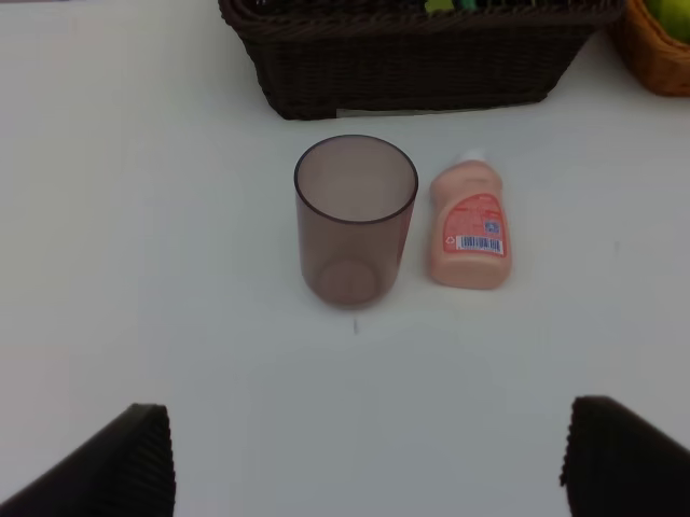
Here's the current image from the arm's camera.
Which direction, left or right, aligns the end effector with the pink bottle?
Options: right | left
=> right
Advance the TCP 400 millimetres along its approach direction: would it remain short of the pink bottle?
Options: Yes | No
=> No
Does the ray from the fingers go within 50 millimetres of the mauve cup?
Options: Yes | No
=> Yes
